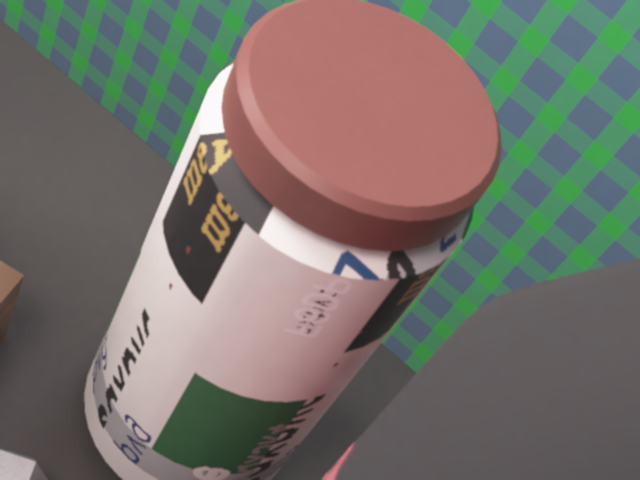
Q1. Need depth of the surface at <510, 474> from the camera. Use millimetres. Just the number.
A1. 140

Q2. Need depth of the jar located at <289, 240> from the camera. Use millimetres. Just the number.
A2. 236

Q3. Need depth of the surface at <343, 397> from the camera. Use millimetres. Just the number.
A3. 381

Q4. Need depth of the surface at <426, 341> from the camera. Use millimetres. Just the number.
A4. 883

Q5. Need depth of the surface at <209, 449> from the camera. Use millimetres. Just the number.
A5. 303

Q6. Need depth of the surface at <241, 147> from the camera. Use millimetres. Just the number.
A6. 233

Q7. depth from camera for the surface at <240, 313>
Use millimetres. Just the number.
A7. 255

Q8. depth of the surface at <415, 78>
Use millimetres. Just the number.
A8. 249

